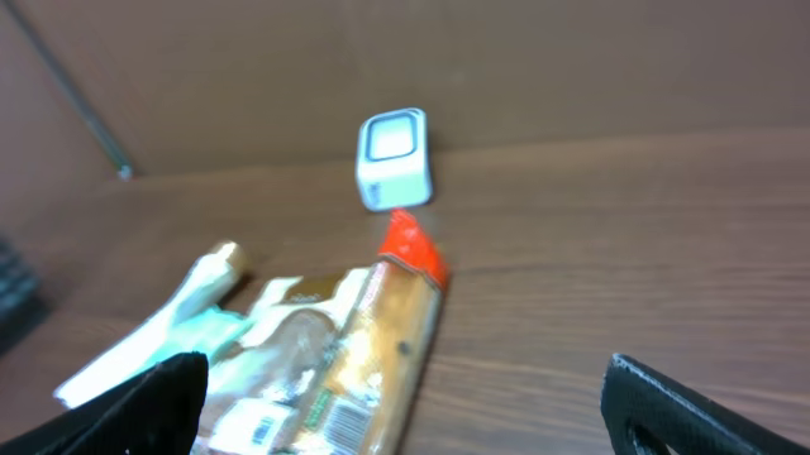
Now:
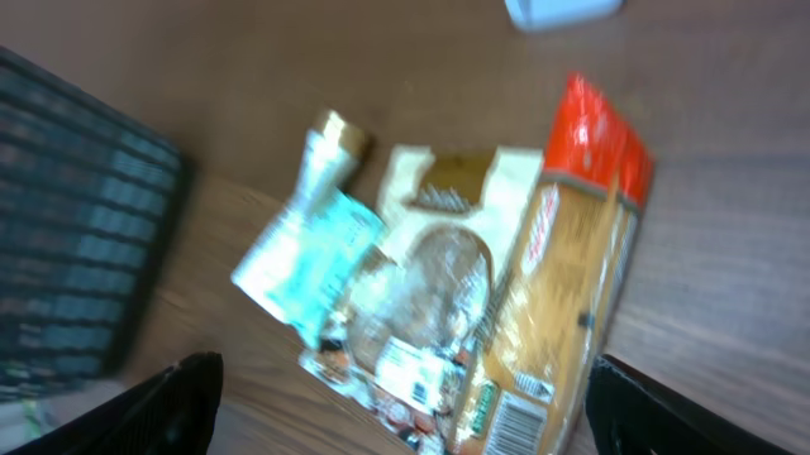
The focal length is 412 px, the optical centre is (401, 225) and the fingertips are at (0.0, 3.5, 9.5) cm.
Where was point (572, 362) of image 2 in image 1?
[392, 377]
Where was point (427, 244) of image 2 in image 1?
[286, 323]
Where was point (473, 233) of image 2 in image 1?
[326, 313]
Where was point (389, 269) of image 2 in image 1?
[247, 353]
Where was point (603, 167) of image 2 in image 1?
[414, 256]
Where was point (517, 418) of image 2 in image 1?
[347, 416]
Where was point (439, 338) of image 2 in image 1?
[286, 389]
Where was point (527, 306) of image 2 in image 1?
[361, 333]
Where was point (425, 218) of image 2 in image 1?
[289, 308]
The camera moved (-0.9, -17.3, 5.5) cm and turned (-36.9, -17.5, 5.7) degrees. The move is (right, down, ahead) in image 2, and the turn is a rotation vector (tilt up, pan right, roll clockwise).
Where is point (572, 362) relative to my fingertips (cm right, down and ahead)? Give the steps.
In image 1: (392, 377)
Lens distortion: small
Corrected for the turn = (392, 377) rotated by (36.9, 17.5, -5.7) degrees = (526, 94)
Disparity in y = 94 - 362 = -268 px
Pixels from centre = 94 - 225 = -131 px
Depth = (focal length * move down - pixels from centre * move ahead) / disparity = (412 * (-17.3) - (-131) * 5.5) / (-268) = (-7127.6 - (-720.5)) / (-268) = -6407.1 / (-268) = 23.9 cm
Right of the camera = (x - centre x) * depth / focal length = (572 - 401) * 23.9 / 412 = 9.9 cm
Down from the camera = (y - centre y) * depth / focal length = (362 - 225) * 23.9 / 412 = 7.9 cm
Offset = (right, down, depth) - fingertips = (9.9, 7.9, 23.9) - (0.0, 3.5, 9.5) = (9.9, 4.4, 14.4) cm
Between the fingers? no
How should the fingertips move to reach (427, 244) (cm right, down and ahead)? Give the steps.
In image 1: (286, 323)
Lens distortion: small
Corrected for the turn = (286, 323) rotated by (36.9, 17.5, -5.7) degrees = (413, 50)
Disparity in y = 50 - 244 = -194 px
Pixels from centre = 50 - 225 = -175 px
Depth = (focal length * move down - pixels from centre * move ahead) / disparity = (412 * (-17.3) - (-175) * 5.5) / (-194) = (-7127.6 - (-962.5)) / (-194) = -6165.1 / (-194) = 31.8 cm
Right of the camera = (x - centre x) * depth / focal length = (427 - 401) * 31.8 / 412 = 2.0 cm
Down from the camera = (y - centre y) * depth / focal length = (244 - 225) * 31.8 / 412 = 1.5 cm
Offset = (right, down, depth) - fingertips = (2.0, 1.5, 31.8) - (0.0, 3.5, 9.5) = (2.0, -2.0, 22.3) cm
Between the fingers? no
